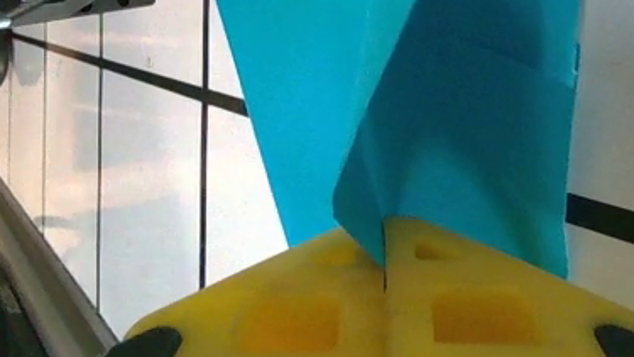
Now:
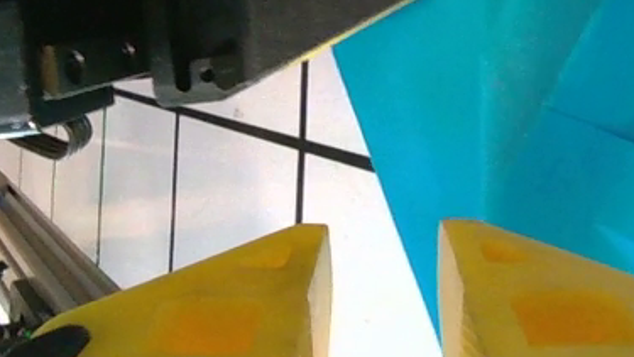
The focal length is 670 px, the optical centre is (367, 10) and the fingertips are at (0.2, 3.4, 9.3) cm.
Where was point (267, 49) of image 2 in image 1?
out of view
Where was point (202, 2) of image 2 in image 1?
out of view
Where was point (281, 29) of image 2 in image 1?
out of view
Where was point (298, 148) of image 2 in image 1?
[201, 98]
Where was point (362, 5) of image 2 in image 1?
out of view
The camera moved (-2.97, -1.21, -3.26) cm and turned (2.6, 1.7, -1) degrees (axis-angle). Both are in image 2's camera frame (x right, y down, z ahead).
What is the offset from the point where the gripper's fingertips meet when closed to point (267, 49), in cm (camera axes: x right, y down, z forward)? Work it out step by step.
In image 1: out of view, so can't triangulate
Estimated depth ≈ 12.6 cm
Right of the camera = (x - centre x) × depth / focal length = (267 - 367) × 12.6 / 670 = -1.9 cm
Down from the camera = (y - centre y) × depth / focal length = (49 - 10) × 12.6 / 670 = 0.7 cm
Offset = (right, down, depth) - fingertips = (-1.9, 0.7, 12.6) - (0.2, 3.4, 9.3) = (-2.1, -2.7, 3.3) cm
Would closing now pinch that exact spot? no
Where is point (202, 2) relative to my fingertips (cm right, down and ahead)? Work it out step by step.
In image 1: out of view, so can't triangulate
Estimated depth ≈ 13.5 cm
Right of the camera = (x - centre x) × depth / focal length = (202 - 367) × 13.5 / 670 = -3.3 cm
Down from the camera = (y - centre y) × depth / focal length = (2 - 10) × 13.5 / 670 = -0.2 cm
Offset = (right, down, depth) - fingertips = (-3.3, -0.2, 13.5) - (0.2, 3.4, 9.3) = (-3.5, -3.6, 4.2) cm
Would closing now pinch that exact spot? no
